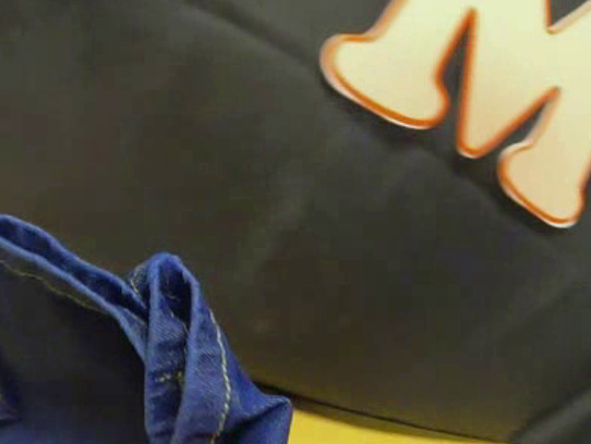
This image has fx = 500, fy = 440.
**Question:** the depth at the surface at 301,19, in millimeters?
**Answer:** 325 mm

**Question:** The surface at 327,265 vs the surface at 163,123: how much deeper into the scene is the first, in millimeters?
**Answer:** 76 mm

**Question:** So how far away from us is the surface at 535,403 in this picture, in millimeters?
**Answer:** 557 mm

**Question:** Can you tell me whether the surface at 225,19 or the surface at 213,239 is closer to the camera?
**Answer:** The surface at 225,19

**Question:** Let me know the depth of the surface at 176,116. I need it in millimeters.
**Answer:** 342 mm

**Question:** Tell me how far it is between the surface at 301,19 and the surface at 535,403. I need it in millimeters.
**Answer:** 590 mm

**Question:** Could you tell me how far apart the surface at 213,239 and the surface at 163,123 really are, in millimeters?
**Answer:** 115 mm

